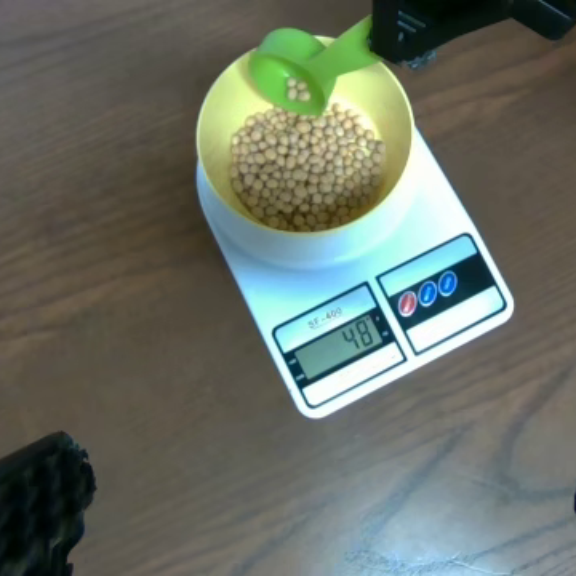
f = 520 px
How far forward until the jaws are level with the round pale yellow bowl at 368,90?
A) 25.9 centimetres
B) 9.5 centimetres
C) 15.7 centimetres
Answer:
A)
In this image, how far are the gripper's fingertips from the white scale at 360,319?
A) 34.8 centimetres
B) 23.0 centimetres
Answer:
B)
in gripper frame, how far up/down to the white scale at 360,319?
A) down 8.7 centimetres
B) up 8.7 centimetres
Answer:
A)
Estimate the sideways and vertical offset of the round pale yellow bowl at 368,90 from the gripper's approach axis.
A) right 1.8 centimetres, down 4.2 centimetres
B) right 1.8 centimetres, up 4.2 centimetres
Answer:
B)
